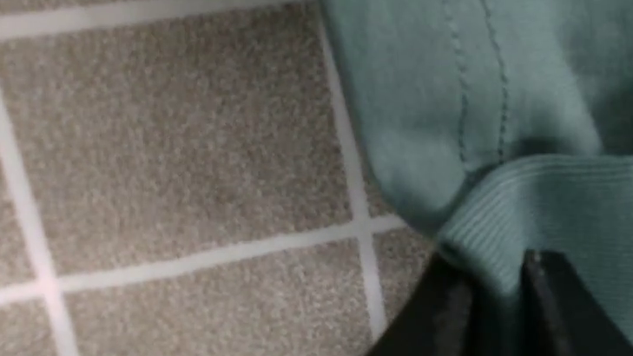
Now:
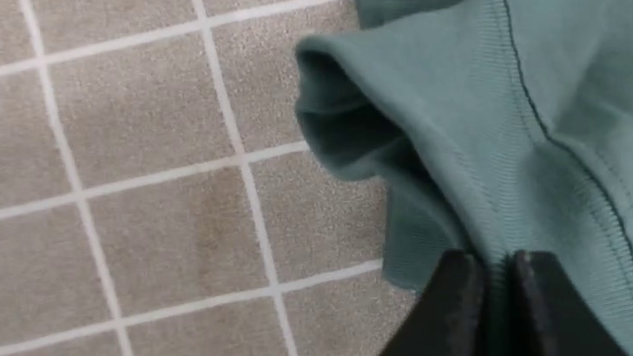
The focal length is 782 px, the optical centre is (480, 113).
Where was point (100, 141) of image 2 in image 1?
out of view
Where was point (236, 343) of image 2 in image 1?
out of view
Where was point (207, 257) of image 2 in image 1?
out of view
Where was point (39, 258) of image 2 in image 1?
out of view
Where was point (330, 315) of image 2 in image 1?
out of view
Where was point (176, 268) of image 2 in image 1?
out of view
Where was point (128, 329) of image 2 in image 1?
out of view
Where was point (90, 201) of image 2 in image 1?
out of view
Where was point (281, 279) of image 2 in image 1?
out of view
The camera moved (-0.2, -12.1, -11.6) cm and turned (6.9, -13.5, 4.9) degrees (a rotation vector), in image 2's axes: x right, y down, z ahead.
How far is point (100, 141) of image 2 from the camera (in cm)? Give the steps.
Same point in image 1: out of view, so can't triangulate
Depth ≈ 22.3 cm
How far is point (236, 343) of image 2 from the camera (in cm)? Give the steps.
Same point in image 1: out of view, so can't triangulate
Depth ≈ 23.0 cm
